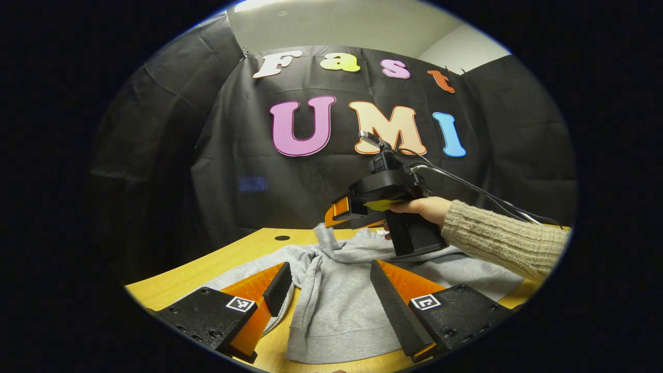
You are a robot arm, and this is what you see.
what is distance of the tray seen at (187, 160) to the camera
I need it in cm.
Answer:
I'd need a view that shows the tray, and this one doesn't.
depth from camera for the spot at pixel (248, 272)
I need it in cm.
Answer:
25.4 centimeters.
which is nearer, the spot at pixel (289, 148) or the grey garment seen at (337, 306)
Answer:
The grey garment seen at (337, 306) is nearer the lens.
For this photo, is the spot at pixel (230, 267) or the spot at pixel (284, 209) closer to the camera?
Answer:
The spot at pixel (230, 267) is closest.
